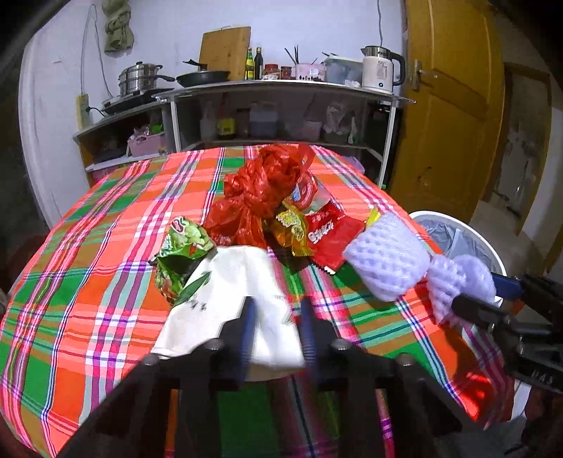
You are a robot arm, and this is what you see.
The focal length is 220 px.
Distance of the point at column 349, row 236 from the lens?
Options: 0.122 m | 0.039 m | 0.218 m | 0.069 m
0.218 m
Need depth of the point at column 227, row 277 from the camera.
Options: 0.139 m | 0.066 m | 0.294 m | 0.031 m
0.139 m
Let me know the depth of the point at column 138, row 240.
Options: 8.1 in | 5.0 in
8.1 in
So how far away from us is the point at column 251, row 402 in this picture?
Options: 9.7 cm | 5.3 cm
9.7 cm
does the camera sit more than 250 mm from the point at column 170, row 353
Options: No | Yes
No
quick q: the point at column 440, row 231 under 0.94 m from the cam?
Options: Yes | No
Yes
